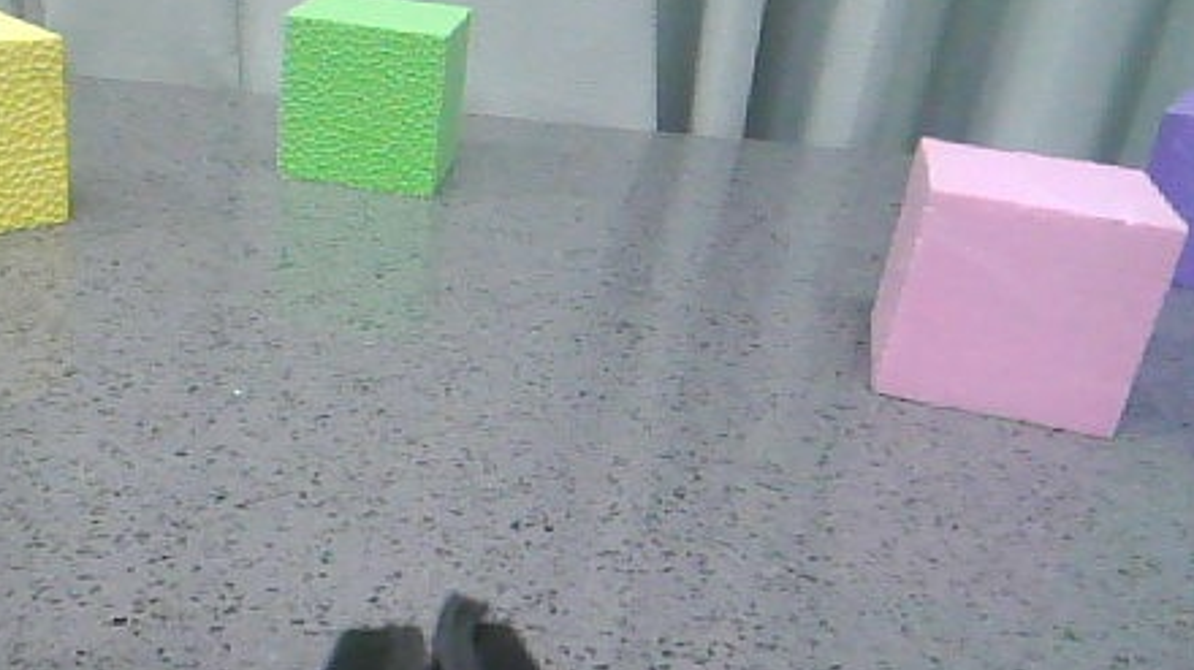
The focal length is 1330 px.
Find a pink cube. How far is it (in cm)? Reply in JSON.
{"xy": [1029, 272], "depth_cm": 34.8}
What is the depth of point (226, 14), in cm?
62.0
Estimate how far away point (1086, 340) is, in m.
0.351
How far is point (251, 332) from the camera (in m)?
0.372
